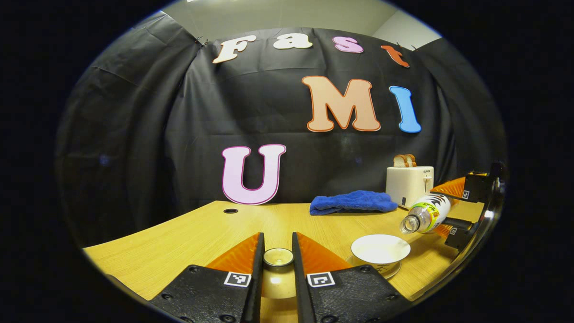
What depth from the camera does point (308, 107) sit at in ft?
2.225

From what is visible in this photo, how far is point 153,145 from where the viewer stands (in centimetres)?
42.1

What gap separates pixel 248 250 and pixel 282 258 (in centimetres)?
2.9

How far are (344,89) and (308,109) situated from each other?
24.5cm

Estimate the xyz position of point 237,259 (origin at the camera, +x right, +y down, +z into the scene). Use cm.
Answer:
(-3.5, 8.1, 8.6)

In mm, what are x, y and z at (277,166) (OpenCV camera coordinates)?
(-42, 26, 666)

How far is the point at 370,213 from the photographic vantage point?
0.437m

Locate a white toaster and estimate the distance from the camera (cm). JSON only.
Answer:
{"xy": [409, 185], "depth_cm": 39.0}

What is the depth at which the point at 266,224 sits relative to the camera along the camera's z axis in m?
0.398

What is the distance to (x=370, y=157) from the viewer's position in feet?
2.134

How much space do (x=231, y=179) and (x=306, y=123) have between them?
1.453 feet

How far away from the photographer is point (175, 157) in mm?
514

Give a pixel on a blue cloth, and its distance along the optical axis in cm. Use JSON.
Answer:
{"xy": [354, 201], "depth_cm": 46.8}

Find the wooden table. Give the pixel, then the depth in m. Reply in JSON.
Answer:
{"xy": [188, 240], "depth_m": 0.239}

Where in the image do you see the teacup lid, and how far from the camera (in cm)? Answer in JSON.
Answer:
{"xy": [278, 257], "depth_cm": 10.2}

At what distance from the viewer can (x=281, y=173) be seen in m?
0.672

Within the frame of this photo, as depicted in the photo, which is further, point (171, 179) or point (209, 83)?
point (209, 83)

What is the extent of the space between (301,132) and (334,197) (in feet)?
1.143

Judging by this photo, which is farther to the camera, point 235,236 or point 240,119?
point 240,119

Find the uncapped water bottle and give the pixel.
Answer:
(425,212)

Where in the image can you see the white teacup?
(380, 248)

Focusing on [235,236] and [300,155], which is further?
[300,155]

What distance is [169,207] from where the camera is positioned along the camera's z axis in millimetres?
478
